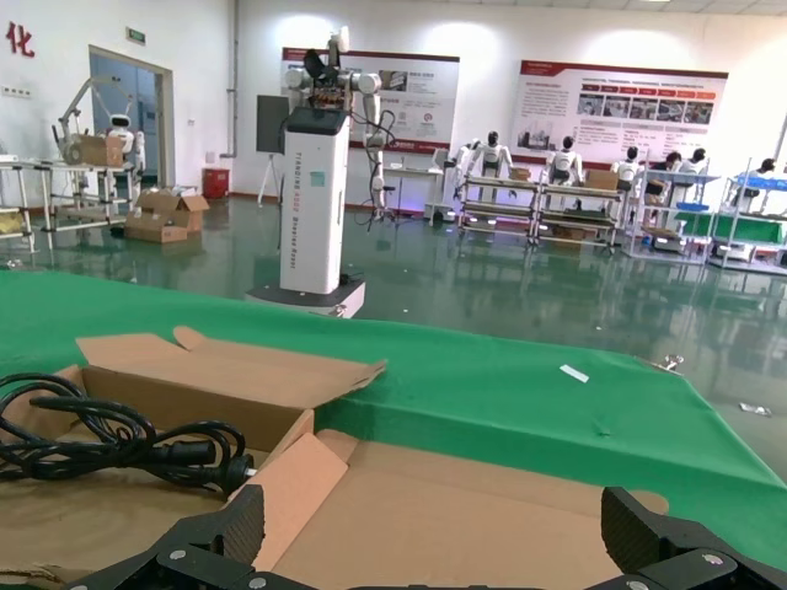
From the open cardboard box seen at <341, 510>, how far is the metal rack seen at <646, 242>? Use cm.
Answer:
Just about 655 centimeters.
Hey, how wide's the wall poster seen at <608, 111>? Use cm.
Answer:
About 109 centimeters.
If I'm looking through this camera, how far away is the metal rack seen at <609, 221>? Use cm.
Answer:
It's 585 centimeters away.
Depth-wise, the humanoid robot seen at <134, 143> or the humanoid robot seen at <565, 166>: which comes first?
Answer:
The humanoid robot seen at <134, 143> is nearer.
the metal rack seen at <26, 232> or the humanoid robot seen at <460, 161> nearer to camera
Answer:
the metal rack
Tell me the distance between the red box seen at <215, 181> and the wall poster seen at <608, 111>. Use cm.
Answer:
They're about 512 centimeters apart.
